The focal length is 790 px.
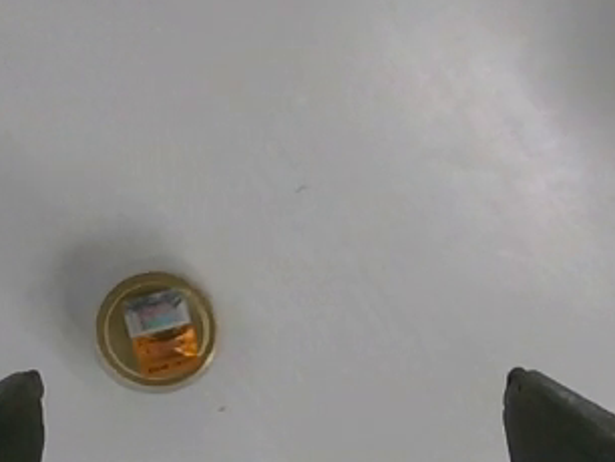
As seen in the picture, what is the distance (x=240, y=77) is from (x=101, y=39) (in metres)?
0.04

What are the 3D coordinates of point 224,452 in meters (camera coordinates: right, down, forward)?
(-0.028, 0.074, 0.254)

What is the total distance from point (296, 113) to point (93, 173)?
6.4cm

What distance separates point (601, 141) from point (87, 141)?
0.536 feet

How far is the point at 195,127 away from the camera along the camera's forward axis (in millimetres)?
237

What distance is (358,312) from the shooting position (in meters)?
0.26

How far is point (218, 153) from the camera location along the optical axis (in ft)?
0.79

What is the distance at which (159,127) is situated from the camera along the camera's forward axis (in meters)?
0.23

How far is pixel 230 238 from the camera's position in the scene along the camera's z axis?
244 millimetres

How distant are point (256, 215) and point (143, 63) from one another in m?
0.06

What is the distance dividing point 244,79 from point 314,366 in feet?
0.31

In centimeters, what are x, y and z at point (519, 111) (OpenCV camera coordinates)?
(6.7, -3.8, 25.5)

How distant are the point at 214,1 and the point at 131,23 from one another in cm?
2.5

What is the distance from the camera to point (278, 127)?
24.2cm

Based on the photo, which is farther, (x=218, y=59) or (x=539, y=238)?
(x=539, y=238)

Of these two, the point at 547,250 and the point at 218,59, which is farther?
the point at 547,250

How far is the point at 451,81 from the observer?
0.25 meters

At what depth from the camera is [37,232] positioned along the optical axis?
23.3cm

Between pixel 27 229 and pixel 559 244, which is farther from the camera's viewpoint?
pixel 559 244

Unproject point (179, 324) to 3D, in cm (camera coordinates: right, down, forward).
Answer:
(-3.8, 2.8, 23.1)

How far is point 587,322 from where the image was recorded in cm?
27.1
